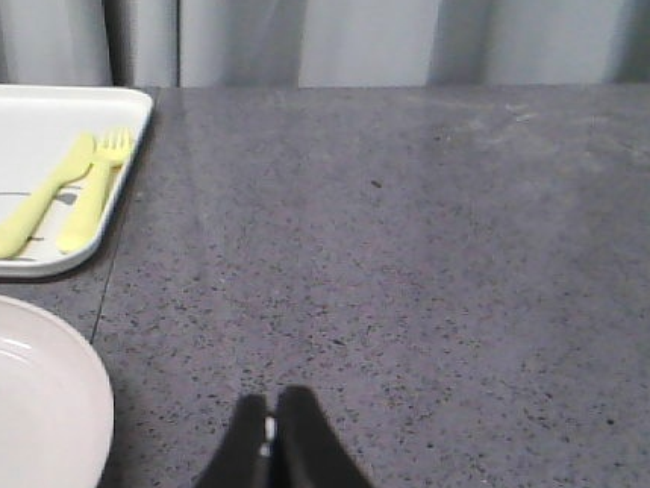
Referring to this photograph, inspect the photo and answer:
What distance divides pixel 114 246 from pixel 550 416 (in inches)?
10.34

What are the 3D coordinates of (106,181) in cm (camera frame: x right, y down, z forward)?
(-14.7, -4.2, 49.3)

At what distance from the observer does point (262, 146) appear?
58.2cm

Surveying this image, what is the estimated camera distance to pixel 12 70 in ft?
2.22

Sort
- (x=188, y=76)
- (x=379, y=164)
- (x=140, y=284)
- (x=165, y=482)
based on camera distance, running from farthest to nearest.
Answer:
(x=188, y=76), (x=379, y=164), (x=140, y=284), (x=165, y=482)

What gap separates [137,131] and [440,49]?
0.31 m

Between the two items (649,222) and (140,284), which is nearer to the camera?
(140,284)

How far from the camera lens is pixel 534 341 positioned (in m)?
0.39

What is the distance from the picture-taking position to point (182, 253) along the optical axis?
44.5cm

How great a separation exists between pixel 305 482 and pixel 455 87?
26.19 inches

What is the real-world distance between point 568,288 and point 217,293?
199 mm

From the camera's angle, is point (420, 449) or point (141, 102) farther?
point (141, 102)

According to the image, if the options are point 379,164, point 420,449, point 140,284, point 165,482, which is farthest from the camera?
point 379,164

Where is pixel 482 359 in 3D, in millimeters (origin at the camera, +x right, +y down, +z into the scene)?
(78, 58, 379)

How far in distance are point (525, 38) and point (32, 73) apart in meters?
0.46

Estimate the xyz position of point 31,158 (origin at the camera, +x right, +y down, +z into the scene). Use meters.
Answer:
(-0.215, -0.063, 0.533)

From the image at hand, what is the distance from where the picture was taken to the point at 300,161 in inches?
22.22

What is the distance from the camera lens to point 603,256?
1.541ft

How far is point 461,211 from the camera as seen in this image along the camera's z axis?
0.51 m

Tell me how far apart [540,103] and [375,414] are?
432 millimetres

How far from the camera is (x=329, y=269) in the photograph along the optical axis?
0.44 m

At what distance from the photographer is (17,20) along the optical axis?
64.9 cm

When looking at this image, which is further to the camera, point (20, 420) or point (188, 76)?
point (188, 76)
